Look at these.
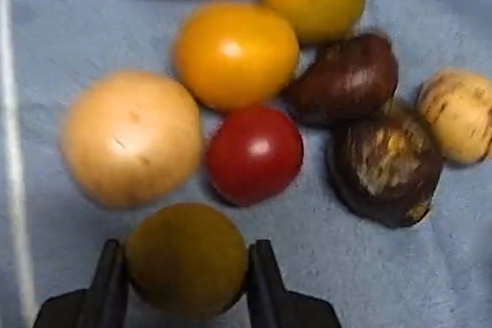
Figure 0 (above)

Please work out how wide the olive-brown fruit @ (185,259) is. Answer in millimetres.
25 mm
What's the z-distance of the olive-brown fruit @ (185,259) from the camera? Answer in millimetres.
105 mm
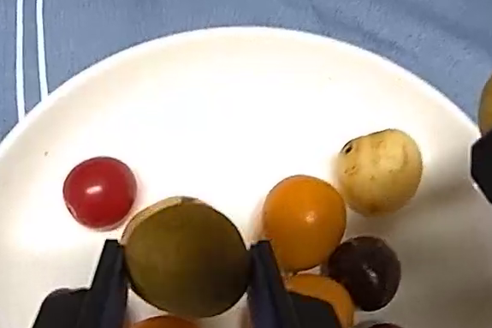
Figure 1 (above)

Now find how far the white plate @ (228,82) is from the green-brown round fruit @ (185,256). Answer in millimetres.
152 mm
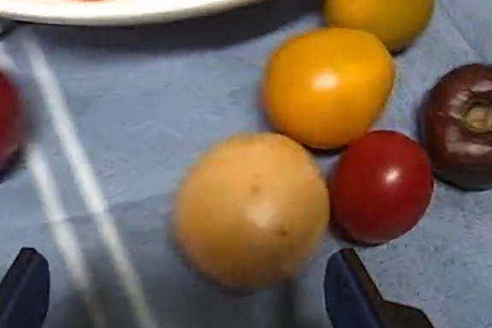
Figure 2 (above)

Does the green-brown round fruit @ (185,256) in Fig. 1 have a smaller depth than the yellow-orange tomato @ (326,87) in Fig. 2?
yes
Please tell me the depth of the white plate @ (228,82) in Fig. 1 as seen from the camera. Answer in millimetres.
250 mm
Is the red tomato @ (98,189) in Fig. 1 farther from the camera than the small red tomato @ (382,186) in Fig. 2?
yes
